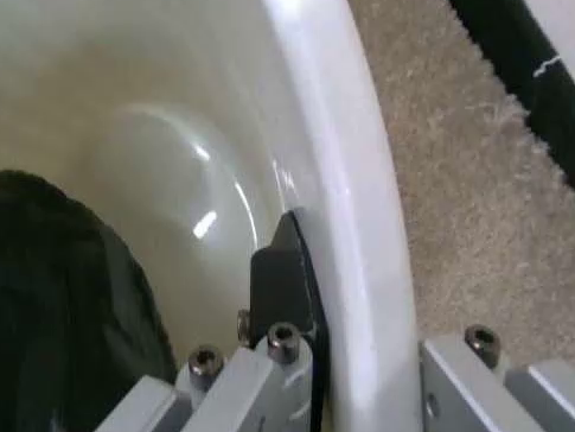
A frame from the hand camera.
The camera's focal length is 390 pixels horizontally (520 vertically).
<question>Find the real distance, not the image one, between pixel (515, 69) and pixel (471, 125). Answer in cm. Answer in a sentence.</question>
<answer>Pixel (471, 125) lies at a distance from pixel (515, 69) of about 4.5 centimetres.</answer>
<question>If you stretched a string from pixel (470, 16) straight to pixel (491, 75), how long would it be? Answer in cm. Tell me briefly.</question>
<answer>Going straight from pixel (470, 16) to pixel (491, 75) covers 4.3 centimetres.</answer>
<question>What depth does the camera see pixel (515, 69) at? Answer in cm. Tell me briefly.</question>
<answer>The distance between the lens and pixel (515, 69) is 33.6 centimetres.</answer>
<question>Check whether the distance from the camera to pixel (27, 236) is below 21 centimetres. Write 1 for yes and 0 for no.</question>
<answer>1</answer>
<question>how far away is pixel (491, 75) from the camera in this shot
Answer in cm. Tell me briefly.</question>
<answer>The photo places pixel (491, 75) at a depth of 35.2 centimetres.</answer>
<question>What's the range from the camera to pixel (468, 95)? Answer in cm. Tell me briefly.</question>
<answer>Pixel (468, 95) has a depth from the camera of 35.1 centimetres.</answer>
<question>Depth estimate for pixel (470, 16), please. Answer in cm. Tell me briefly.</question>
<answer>In camera coordinates, pixel (470, 16) has a depth of 34.2 centimetres.</answer>
